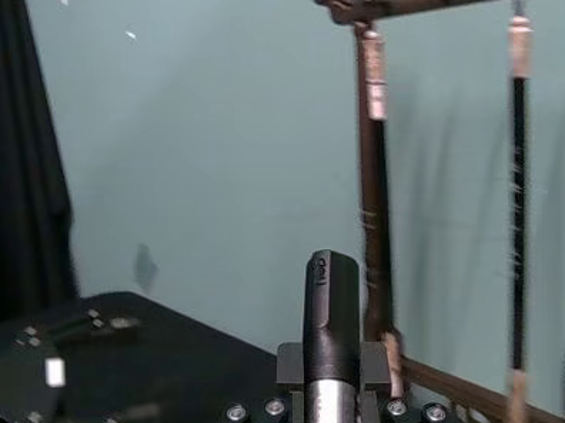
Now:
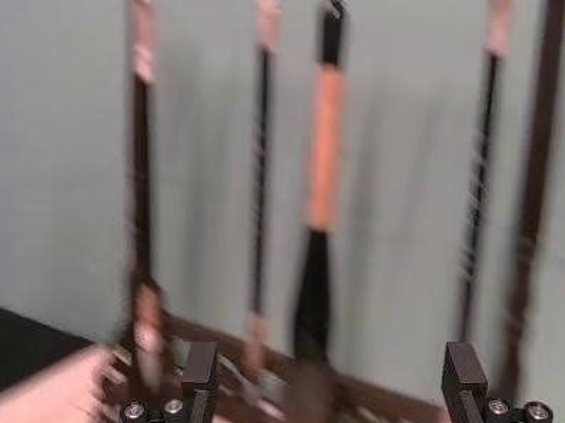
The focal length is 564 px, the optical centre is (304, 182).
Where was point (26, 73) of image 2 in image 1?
[245, 116]
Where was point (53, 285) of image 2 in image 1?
[277, 317]
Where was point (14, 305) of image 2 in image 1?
[242, 334]
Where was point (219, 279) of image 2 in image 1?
[450, 318]
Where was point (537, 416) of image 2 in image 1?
on the gripper
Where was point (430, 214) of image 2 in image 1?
out of view
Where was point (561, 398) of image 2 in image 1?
out of view
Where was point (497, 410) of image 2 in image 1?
on the gripper
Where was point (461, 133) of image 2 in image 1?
out of view
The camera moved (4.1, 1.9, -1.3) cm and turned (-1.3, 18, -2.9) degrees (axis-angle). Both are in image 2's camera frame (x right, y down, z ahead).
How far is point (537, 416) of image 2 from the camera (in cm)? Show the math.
In image 1: it moves with the camera, so can't triangulate
Depth by eye ≈ 13.3 cm
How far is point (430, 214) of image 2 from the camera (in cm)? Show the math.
In image 1: out of view, so can't triangulate
Depth by eye ≈ 40.1 cm
